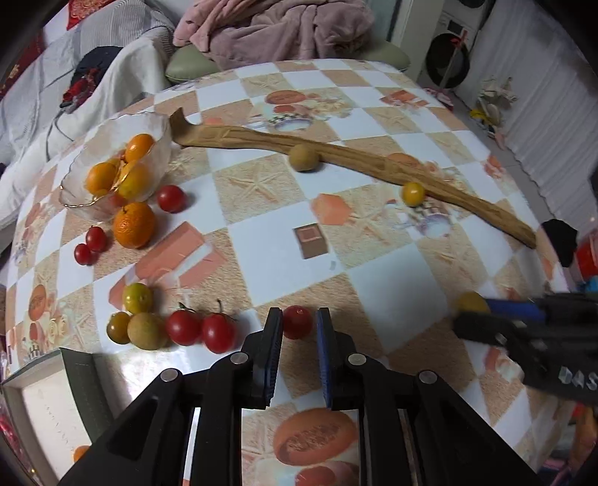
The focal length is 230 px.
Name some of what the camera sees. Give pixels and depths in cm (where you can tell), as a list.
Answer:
- glass bowl (75,186)
- checkered cloth (261,254): 15.8 cm
- box (49,403)
- yellow fruit (413,193): 17.2 cm
- longan (304,158): 17.7 cm
- long wooden stick (355,160): 19.2 cm

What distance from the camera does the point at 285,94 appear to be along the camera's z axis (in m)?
0.251

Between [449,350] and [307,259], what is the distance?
12.9 cm

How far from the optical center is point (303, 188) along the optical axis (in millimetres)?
185

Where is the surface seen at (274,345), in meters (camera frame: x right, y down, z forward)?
(-0.011, 0.037, 0.089)

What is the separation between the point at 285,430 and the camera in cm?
11.2

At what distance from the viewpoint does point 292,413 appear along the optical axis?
0.384ft

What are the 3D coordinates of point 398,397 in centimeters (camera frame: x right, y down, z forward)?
(3.4, 4.9, 6.4)

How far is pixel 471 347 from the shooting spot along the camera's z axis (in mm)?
136

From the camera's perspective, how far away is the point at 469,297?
123mm

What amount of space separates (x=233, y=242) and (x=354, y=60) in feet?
1.440

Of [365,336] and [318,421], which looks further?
[365,336]

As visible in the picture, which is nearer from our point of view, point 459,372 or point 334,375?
point 334,375

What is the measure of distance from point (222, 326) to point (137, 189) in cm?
13.3

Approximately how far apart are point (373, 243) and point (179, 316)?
0.469 feet

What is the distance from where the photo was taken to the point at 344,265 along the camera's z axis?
15.9 cm

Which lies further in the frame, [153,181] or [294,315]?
[153,181]

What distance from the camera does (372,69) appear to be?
0.317 metres
